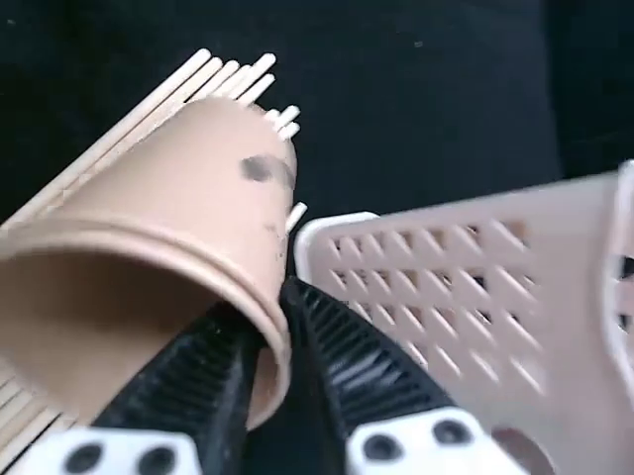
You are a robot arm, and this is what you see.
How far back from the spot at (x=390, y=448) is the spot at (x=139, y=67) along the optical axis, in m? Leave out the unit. 0.132
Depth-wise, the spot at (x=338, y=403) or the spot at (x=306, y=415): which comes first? spot at (x=338, y=403)
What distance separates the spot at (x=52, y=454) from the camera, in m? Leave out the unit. 0.072
